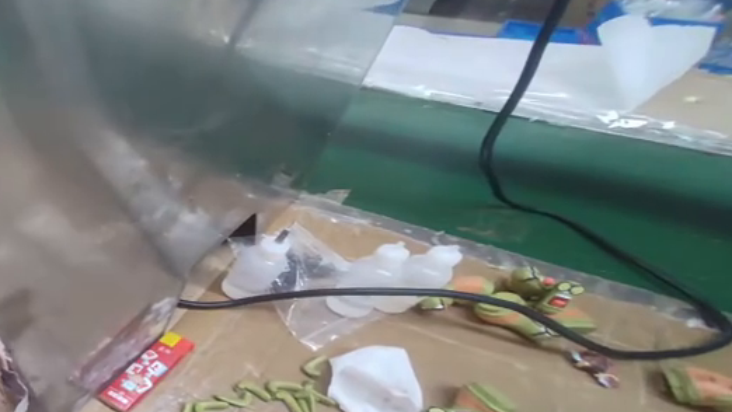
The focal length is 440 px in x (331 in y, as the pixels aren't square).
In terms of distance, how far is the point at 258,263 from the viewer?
339mm

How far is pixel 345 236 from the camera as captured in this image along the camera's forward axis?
1.618 feet

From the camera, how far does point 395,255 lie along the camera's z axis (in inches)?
14.47

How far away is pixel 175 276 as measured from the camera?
280 millimetres

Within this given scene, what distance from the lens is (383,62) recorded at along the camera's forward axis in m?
0.97

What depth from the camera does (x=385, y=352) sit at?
0.37 m

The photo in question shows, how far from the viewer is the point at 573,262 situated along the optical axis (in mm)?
578

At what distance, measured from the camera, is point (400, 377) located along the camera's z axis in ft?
1.17
